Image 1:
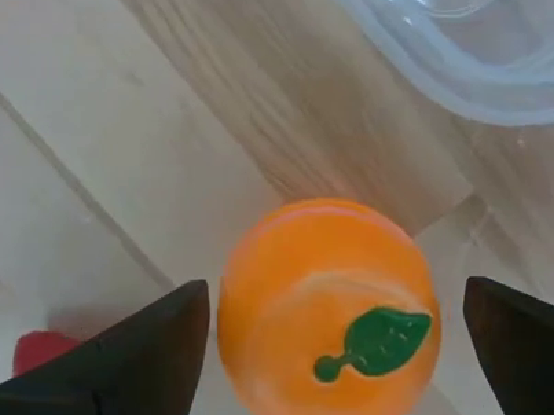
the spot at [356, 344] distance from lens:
86 mm
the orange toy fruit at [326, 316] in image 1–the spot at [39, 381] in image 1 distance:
49 mm
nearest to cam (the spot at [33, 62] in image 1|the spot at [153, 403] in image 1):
the spot at [153, 403] in image 1
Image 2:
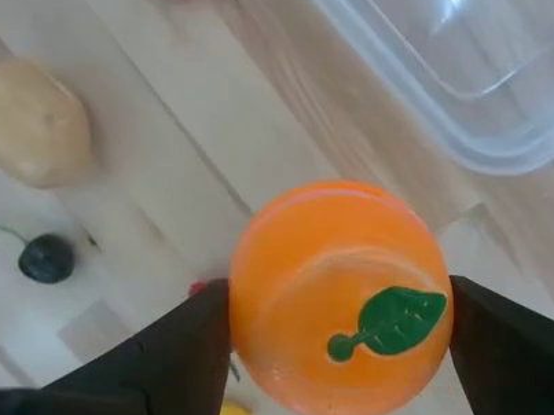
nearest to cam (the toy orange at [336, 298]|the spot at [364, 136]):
the toy orange at [336, 298]
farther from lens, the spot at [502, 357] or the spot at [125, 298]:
the spot at [125, 298]
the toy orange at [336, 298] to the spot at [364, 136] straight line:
126 mm
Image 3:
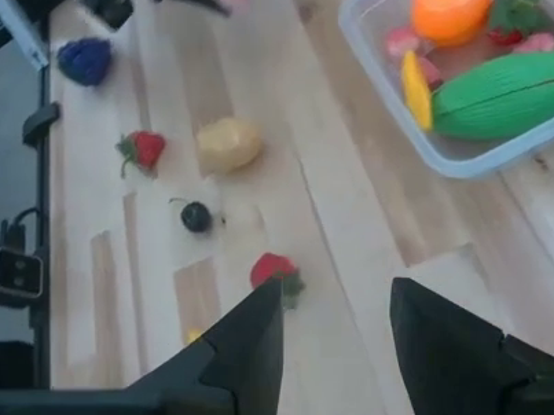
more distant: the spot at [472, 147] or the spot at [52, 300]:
the spot at [52, 300]
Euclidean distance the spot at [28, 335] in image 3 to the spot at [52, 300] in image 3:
47 mm
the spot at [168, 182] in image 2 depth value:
218 mm
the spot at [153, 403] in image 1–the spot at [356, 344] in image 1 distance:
38 mm
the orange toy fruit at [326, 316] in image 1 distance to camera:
86 mm
